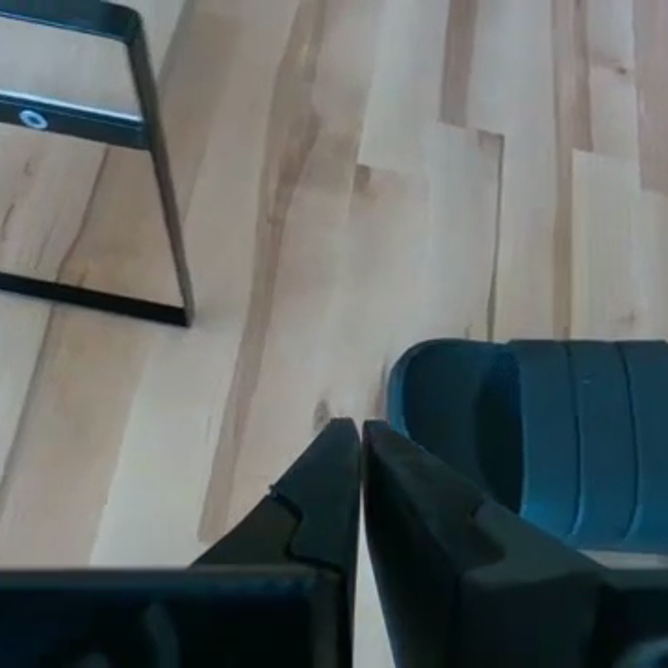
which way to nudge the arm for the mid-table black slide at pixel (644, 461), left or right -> right
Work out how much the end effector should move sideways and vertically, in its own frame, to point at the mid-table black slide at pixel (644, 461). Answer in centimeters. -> right: 12.6 cm and down: 7.3 cm
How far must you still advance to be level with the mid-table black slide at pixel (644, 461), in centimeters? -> 11.4 cm
